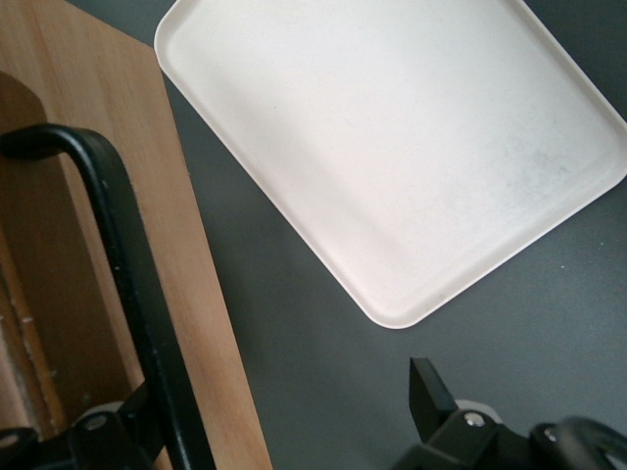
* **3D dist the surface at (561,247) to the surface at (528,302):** 5.7 centimeters
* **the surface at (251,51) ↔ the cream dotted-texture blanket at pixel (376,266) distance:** No cream dotted-texture blanket visible
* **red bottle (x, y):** Not found
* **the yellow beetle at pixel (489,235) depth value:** No yellow beetle in view
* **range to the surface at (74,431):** 9.6 centimeters
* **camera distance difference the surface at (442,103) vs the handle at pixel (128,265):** 22.1 centimeters
